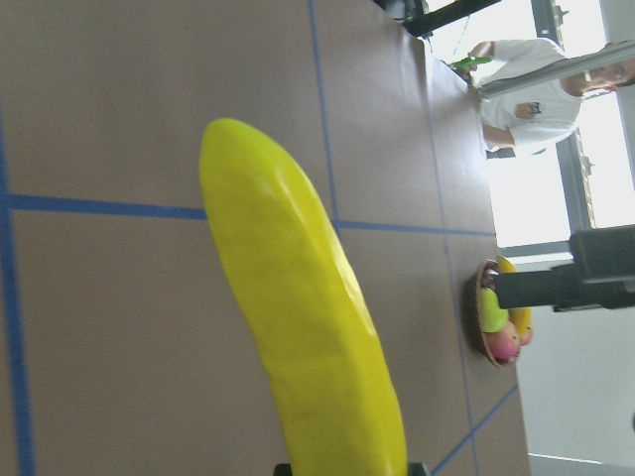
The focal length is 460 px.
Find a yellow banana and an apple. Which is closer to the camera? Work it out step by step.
Yellow banana: pixel (292, 280), depth ≈ 14.5 cm
Apple: pixel (503, 342), depth ≈ 95.1 cm
Compare the depths: 14.5 < 95.1
Closer to the camera: yellow banana
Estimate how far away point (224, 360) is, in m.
0.43
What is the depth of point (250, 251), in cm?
14.8
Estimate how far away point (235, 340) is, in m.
0.45
